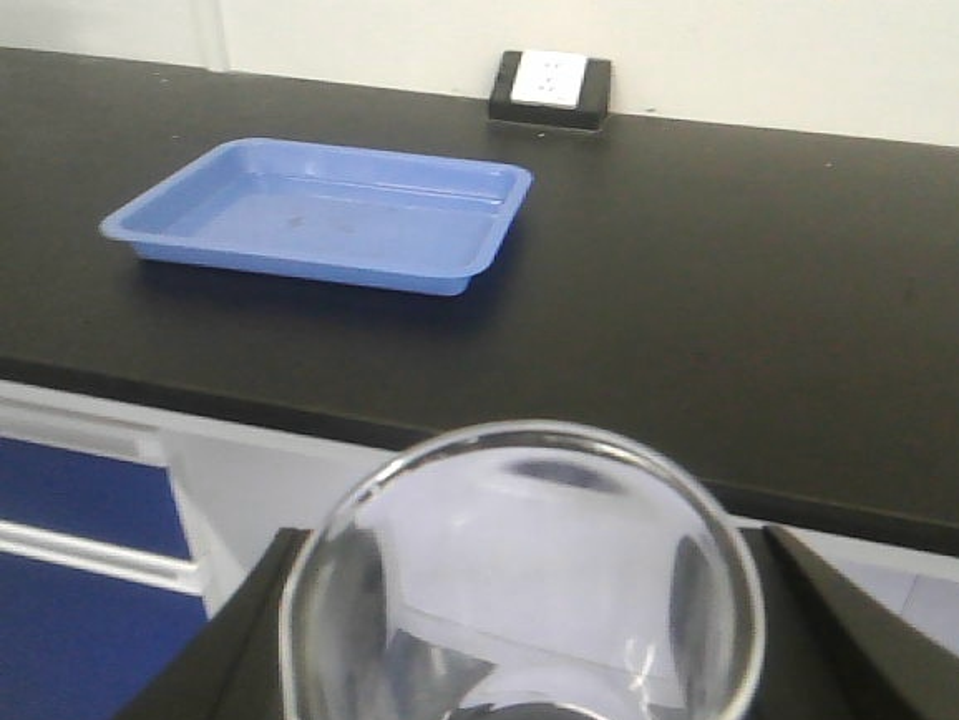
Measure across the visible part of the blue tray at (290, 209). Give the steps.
Real size ≈ 32.8 cm
Edges: (143, 194), (505, 232)
Apparent size = √((505 - 143)² + (232 - 194)²) = 364 px
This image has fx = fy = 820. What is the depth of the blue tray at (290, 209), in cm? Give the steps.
Distance from the camera = focal length × real size / apparent size = 820 × 32.8 / 364 = 73.9 cm
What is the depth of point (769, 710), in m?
0.092
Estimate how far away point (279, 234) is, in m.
0.745
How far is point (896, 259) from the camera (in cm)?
75.4
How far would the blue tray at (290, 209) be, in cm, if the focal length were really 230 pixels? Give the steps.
Distance from the camera = focal length × real size / apparent size = 230 × 32.8 / 364 = 20.7 cm
